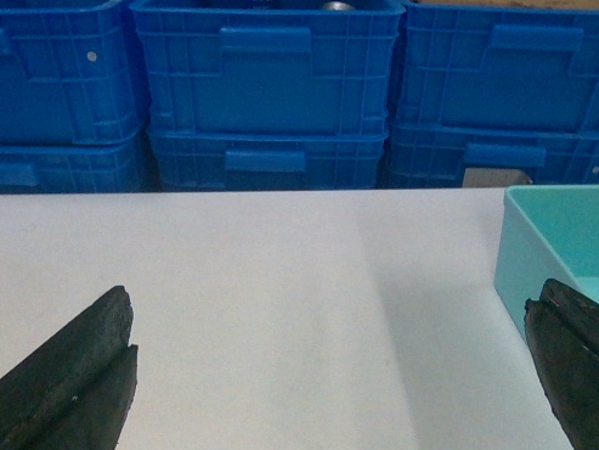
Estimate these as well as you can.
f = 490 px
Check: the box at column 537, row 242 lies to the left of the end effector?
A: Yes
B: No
B: No
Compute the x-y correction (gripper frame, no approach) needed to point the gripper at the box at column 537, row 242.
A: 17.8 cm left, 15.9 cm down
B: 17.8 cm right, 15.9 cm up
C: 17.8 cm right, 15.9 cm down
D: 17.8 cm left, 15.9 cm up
C: 17.8 cm right, 15.9 cm down
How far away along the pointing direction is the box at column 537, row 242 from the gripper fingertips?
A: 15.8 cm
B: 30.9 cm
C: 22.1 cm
C: 22.1 cm
